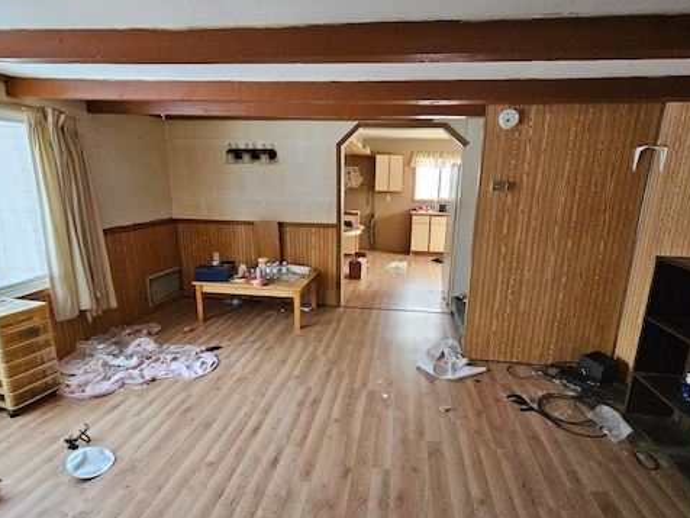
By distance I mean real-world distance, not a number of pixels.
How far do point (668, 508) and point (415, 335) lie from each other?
2347 mm

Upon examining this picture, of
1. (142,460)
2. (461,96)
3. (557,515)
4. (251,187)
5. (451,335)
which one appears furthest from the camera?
(251,187)

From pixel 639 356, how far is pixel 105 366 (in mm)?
4045

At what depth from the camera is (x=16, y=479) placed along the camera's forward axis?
6.47 feet

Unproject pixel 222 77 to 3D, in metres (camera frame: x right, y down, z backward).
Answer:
(-0.87, -1.30, -2.68)

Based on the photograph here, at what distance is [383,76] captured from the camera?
243cm

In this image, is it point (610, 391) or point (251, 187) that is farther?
point (251, 187)

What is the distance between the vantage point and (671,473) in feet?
6.46

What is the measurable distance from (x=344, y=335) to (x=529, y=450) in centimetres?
208

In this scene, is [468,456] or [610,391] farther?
[610,391]

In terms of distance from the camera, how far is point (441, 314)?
4.54m

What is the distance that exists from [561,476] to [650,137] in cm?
252

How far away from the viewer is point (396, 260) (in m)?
7.44

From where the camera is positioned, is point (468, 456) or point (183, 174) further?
point (183, 174)

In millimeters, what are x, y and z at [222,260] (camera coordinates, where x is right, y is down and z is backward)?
(-1625, 27, -4914)

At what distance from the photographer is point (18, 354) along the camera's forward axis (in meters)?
2.51

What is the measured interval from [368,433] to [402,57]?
2.14 meters

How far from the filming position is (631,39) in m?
1.40

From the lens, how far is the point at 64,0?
1.47 m

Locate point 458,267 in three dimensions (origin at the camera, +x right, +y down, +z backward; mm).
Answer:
(1451, 116, -4536)

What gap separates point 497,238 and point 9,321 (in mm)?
3605

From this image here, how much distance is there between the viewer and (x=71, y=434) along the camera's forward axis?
233 cm

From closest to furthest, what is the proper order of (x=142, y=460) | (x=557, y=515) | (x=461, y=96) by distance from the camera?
(x=557, y=515) < (x=142, y=460) < (x=461, y=96)
